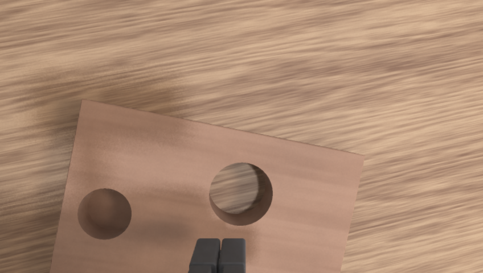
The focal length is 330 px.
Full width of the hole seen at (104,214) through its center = 1 in
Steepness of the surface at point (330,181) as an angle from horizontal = 0 degrees
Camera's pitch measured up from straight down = 7 degrees
